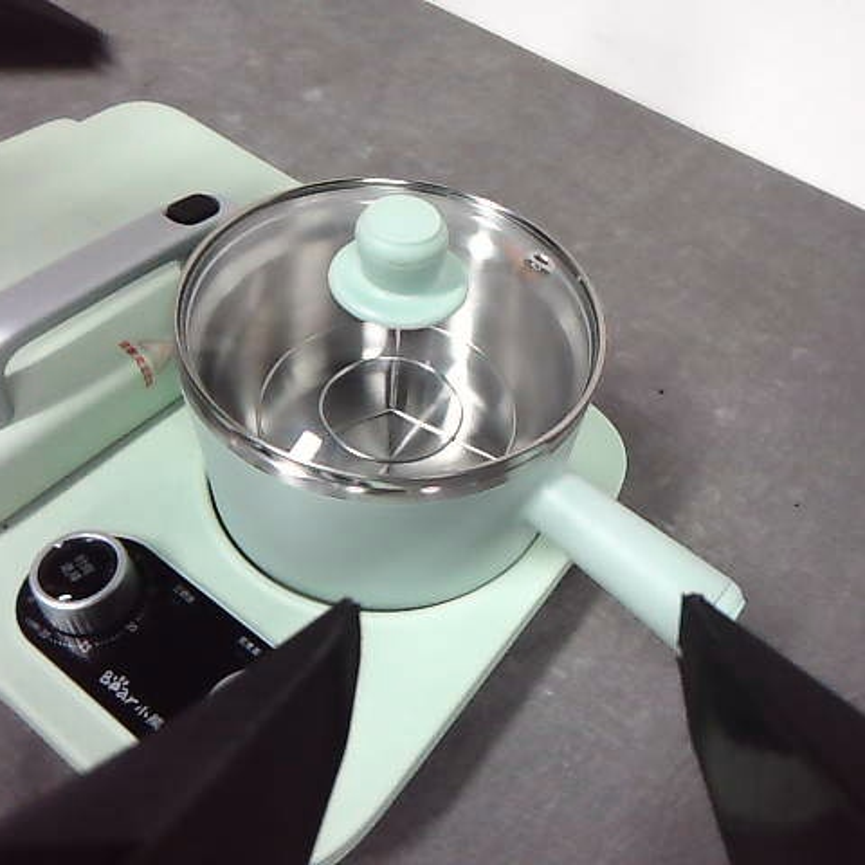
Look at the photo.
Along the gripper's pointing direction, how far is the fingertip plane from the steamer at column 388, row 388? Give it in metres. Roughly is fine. 0.21 m
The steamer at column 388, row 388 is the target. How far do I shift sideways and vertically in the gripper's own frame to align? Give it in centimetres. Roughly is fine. left: 5 cm, then down: 3 cm
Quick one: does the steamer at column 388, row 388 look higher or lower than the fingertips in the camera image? higher
